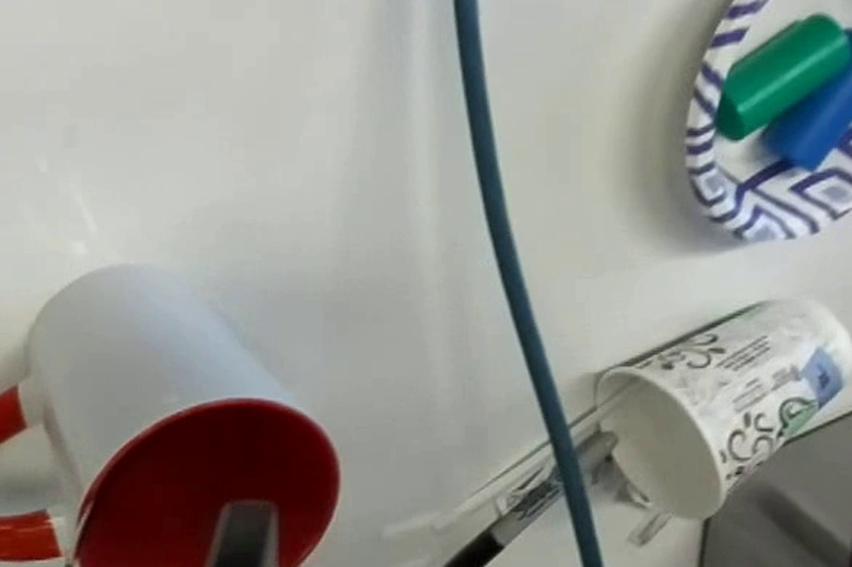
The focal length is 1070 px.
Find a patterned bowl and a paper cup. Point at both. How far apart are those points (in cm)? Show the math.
Patterned bowl: pixel (772, 199), depth ≈ 51.1 cm
Paper cup: pixel (720, 396), depth ≈ 51.9 cm
Difference across the image ≈ 9.6 cm
Depth difference = 51.9 - 51.1 = 0.8 cm
Straight-line distance = √(difference across the image² + depth difference²) = √(9.6² + 0.8²) = 9.6 cm
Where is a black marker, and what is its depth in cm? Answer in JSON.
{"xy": [474, 556], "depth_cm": 58.6}
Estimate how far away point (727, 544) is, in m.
0.686
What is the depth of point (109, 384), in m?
0.340
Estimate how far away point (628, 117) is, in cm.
47.0
